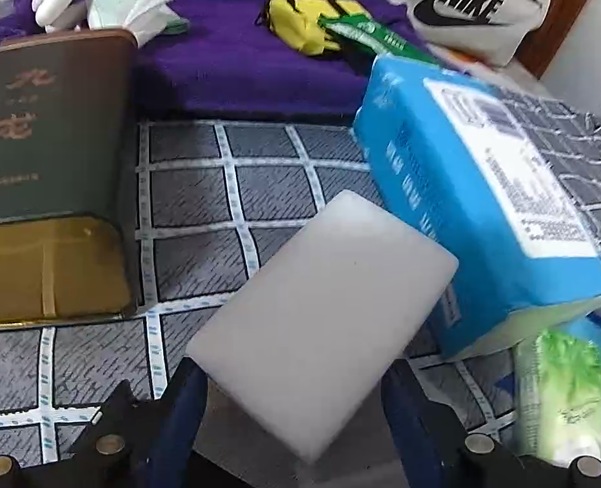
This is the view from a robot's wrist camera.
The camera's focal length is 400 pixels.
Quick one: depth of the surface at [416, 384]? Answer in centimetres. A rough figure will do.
It's roughly 10 centimetres from the lens.
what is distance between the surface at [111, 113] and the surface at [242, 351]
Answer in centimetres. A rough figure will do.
Looks like 9 centimetres.
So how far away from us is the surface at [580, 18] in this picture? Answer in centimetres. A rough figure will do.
Estimated at 49 centimetres.
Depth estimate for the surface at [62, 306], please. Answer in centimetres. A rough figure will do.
Close to 12 centimetres.
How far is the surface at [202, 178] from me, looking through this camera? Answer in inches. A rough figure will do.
Somewhere near 7 inches.
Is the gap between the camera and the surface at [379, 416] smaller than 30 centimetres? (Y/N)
Y
